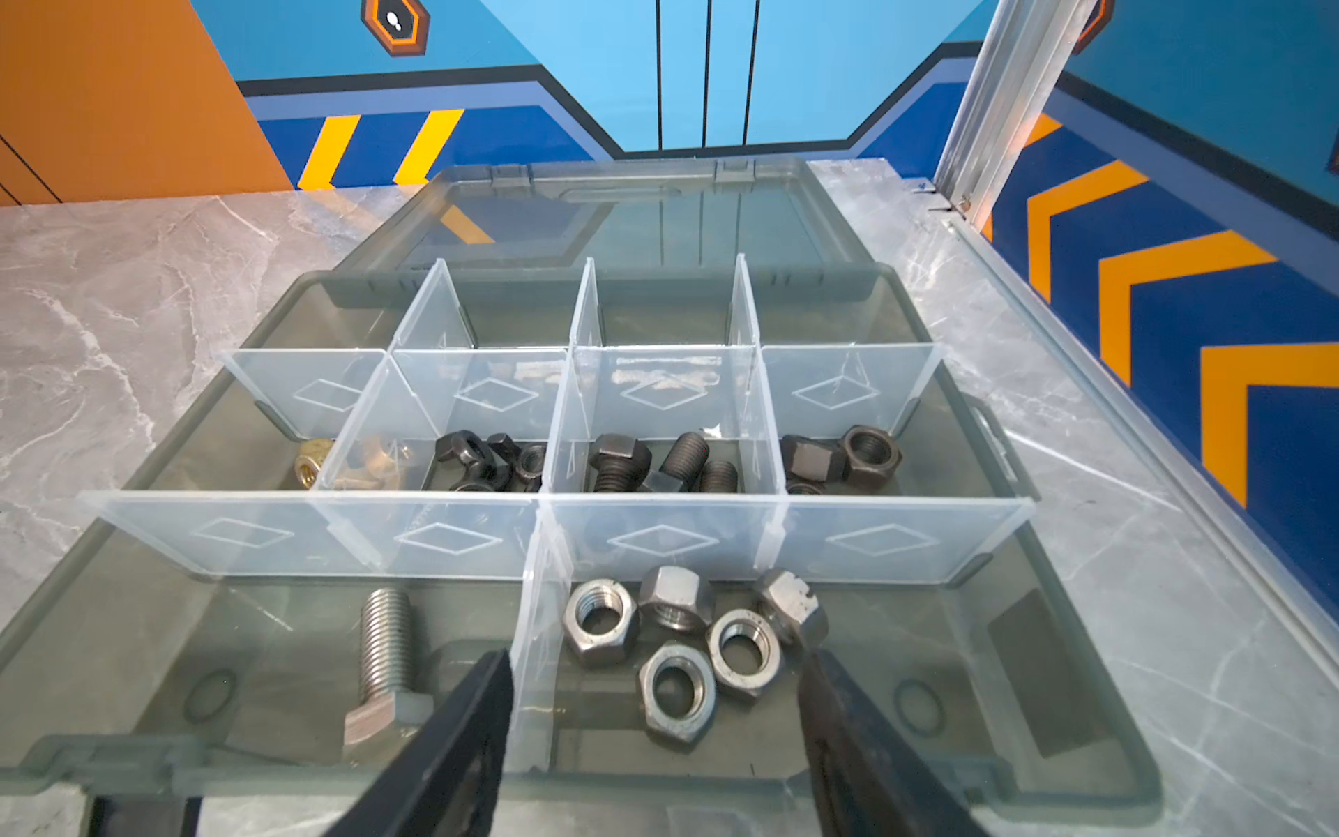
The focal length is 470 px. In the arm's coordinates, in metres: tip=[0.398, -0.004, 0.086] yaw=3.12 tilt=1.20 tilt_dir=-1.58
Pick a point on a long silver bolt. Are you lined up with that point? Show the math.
Long silver bolt: pixel (388, 653)
Going straight down, the gripper lands at: (657, 743)
Error right in the picture ≈ -0.087 m
Error up in the picture ≈ 0.021 m
Picture right, in the arm's axes = (cos(yaw), sin(yaw)) = (cos(3.12), sin(3.12)) = (-1.000, 0.022)
Picture up, in the arm's axes = (-sin(yaw), cos(yaw)) = (-0.022, -1.000)
Move = error right × picture right + error up × picture up = -0.087 × (-1.000, 0.022) + 0.021 × (-0.022, -1.000) = (0.087, -0.023) m
New position = tip + move = (0.398, -0.004) + (0.087, -0.023) = (0.485, -0.027) m
Length of the move = √(0.087² + (-0.023)²) = 0.090 m
Lined up (within 0.02 m)? 0.090 ≥ 0.02, so no
